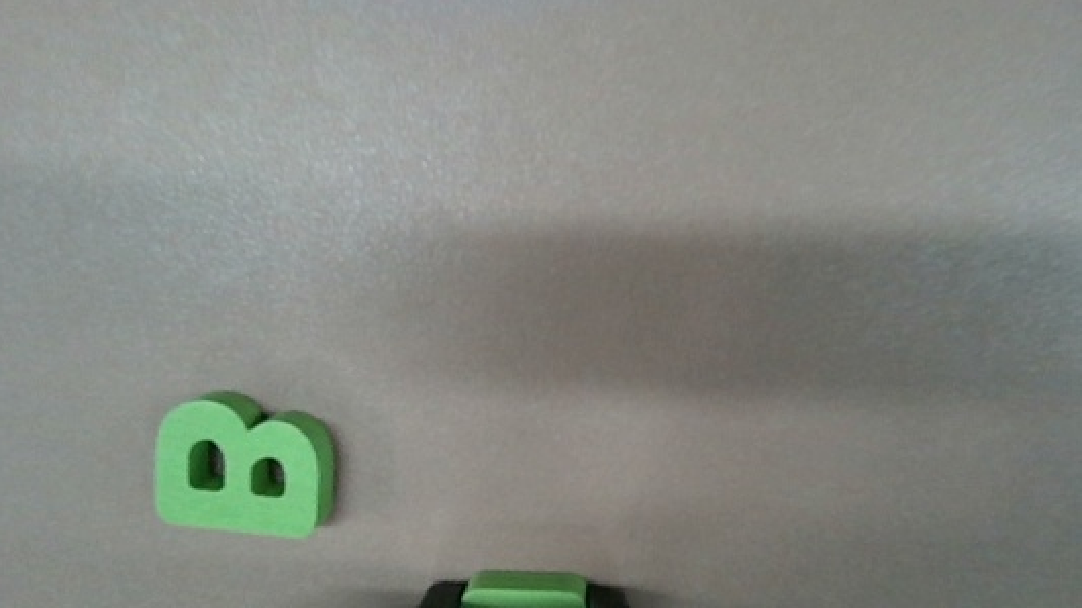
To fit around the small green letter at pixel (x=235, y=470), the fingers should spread 33mm.
